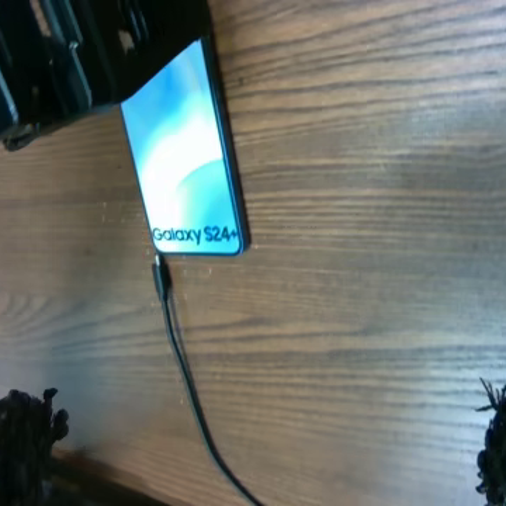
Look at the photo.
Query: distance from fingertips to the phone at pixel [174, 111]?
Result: ~207 mm
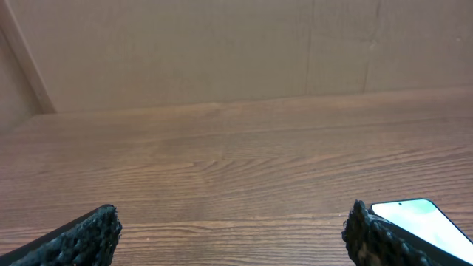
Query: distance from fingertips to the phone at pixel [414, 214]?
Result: ~275 mm
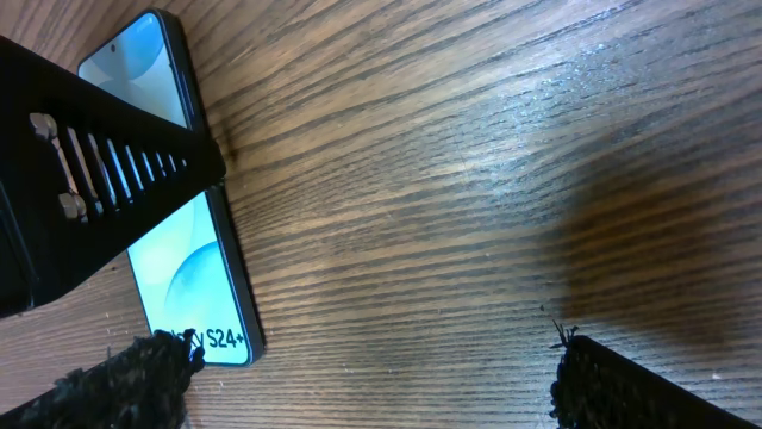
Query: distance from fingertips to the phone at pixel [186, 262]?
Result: ~122 mm
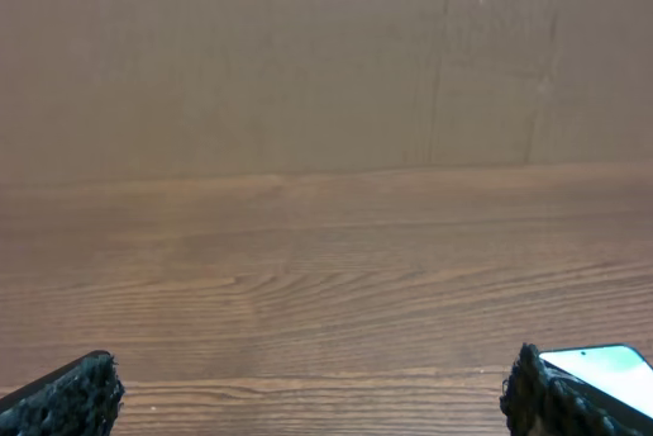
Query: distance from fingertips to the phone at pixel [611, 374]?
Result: ~272 mm
